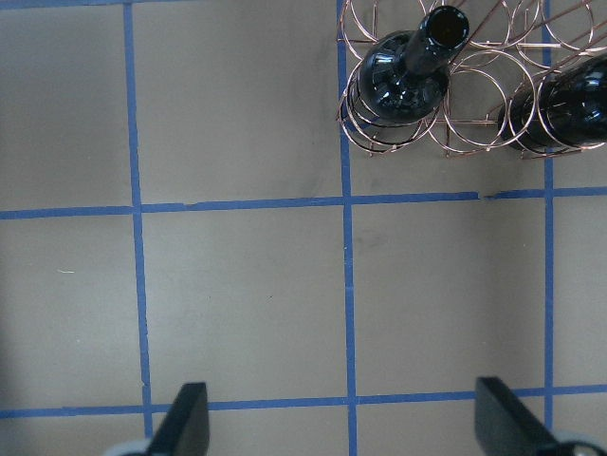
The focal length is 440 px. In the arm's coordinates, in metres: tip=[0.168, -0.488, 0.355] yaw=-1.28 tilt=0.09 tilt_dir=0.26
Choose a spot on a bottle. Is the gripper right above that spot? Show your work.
Bottle: pixel (403, 75)
Spot straight below the gripper: (316, 276)
Gap right in the picture ≈ 0.062 m
Gap up in the picture ≈ 0.168 m
Picture right, in the arm's axes = (cos(yaw), sin(yaw)) = (cos(-1.28), sin(-1.28)) = (0.287, -0.958)
Picture up, in the arm's axes = (-sin(yaw), cos(yaw)) = (0.958, 0.287)
Move = gap right × picture right + gap up × picture up = 0.062 × (0.287, -0.958) + 0.168 × (0.958, 0.287) = (0.179, -0.011) m
Target = tip + move = (0.168, -0.488) + (0.179, -0.011) = (0.347, -0.499) m
Length of the move = √(0.179² + (-0.011)²) = 0.179 m
Lined up (within 0.02 m)? 0.179 ≥ 0.02, so no
